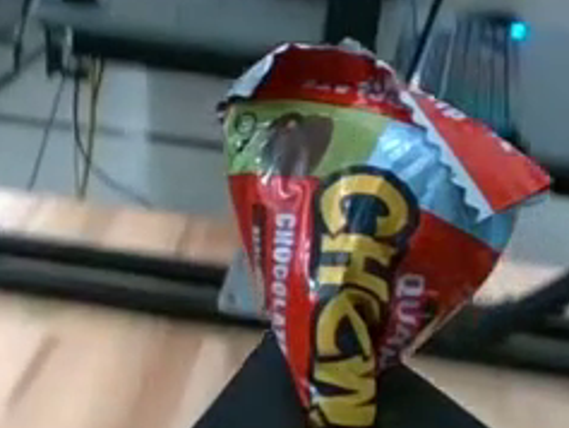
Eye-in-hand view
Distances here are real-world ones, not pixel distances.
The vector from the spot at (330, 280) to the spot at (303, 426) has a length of 1.5 centimetres.
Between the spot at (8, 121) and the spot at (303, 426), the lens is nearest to the spot at (303, 426).
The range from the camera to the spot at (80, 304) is 68.9 centimetres.
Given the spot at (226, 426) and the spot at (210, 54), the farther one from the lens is the spot at (210, 54).
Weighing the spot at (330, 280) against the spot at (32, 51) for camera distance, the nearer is the spot at (330, 280).
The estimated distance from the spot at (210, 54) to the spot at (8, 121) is 211.0 centimetres.
